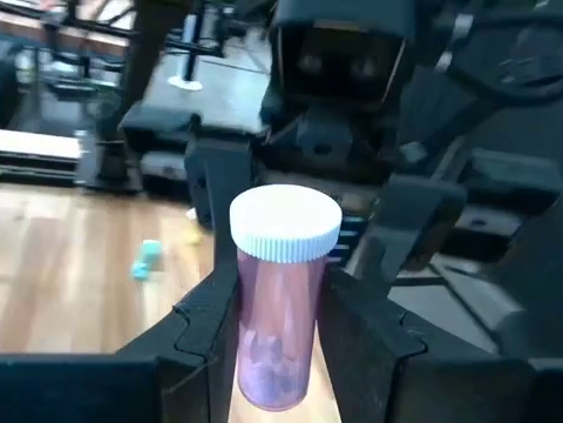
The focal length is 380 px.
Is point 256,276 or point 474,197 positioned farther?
point 474,197

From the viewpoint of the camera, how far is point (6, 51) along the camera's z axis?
1.70 meters

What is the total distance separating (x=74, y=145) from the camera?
0.73 m

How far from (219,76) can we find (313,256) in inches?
161.33

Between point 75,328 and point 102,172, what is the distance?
30.9cm

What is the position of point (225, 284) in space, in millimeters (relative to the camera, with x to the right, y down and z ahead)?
(-13, 17, 86)

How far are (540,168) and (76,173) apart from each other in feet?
2.19

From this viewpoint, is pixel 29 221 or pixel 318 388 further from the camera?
pixel 29 221

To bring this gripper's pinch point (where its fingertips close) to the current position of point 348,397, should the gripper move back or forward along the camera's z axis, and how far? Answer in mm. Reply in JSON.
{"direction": "back", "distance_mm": 28}

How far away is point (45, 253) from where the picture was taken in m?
0.51

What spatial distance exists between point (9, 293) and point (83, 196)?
0.23m

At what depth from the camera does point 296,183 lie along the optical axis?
18.7 centimetres

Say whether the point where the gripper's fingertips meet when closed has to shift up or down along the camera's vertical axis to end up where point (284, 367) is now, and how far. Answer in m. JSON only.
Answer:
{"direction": "down", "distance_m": 0.023}

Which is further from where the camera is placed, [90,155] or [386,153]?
[90,155]

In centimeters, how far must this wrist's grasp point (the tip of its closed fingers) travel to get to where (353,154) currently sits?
9.2

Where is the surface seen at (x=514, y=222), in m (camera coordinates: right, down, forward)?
(0.101, 0.005, 0.173)

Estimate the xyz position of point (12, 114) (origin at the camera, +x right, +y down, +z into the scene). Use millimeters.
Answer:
(-1384, -498, 1828)

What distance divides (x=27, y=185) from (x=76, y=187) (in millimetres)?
77

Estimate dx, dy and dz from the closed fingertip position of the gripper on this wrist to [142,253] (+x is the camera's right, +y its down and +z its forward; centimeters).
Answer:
(-20.6, 4.2, 43.5)

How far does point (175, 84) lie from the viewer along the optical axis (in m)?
3.35

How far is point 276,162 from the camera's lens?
0.608ft

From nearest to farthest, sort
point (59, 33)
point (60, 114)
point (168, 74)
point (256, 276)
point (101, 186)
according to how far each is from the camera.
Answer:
point (256, 276)
point (101, 186)
point (59, 33)
point (60, 114)
point (168, 74)

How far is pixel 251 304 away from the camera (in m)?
0.10

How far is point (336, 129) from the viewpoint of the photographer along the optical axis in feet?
0.58

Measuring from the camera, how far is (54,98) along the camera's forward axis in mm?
2224

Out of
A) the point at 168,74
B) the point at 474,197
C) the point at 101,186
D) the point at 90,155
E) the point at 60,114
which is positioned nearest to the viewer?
the point at 474,197

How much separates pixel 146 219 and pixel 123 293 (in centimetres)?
16.8
